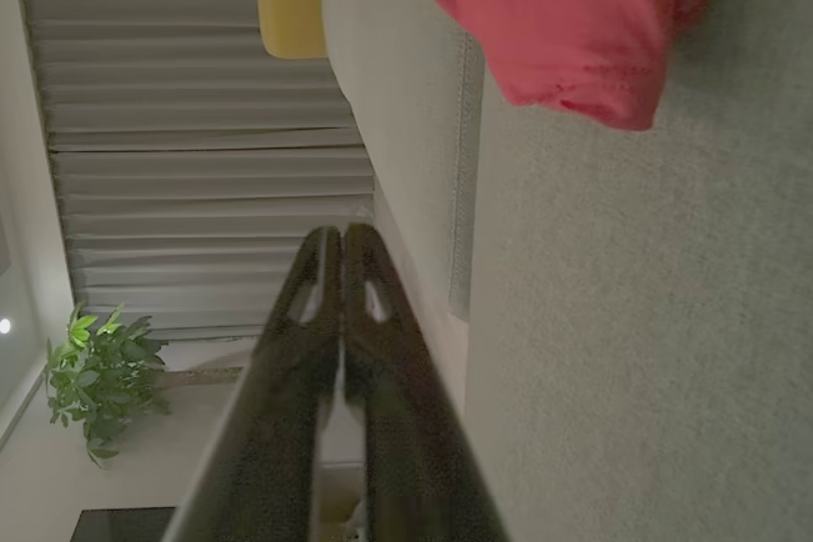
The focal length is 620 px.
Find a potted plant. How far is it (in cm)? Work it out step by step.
Pixel: (105, 362)
Edges: (103, 323), (111, 456)
Size in the image = √((111 − 103)² + (456 − 323)²) = 133 px
Physical size ≈ 70.7 cm
Depth = focal length × physical size ÷ size in the image = 620 × 70.7 ÷ 133 = 329.6 cm
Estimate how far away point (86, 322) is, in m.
3.557
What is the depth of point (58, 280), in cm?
400.3
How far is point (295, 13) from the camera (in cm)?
286.9
